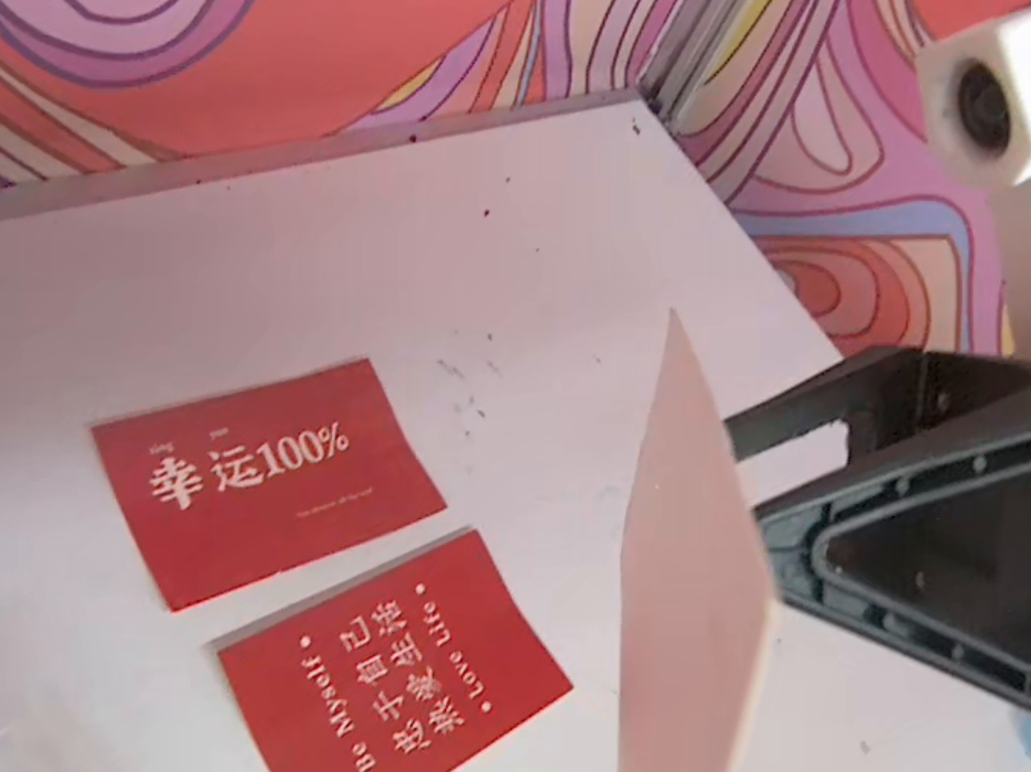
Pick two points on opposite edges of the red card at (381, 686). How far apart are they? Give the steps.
True size ≈ 13.8 cm
Opposite edges: (264, 757), (515, 606)
Apparent size = √((515 − 264)² + (757 − 606)²) = 293 px
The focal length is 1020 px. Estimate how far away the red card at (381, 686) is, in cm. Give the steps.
Depth = focal length × true size / apparent size = 1020 × 13.8 / 293 = 48.0 cm
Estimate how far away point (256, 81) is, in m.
0.601
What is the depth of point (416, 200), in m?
0.649
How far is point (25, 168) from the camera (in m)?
0.543
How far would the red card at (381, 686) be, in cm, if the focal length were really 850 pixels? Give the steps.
Depth = focal length × true size / apparent size = 850 × 13.8 / 293 = 40.0 cm
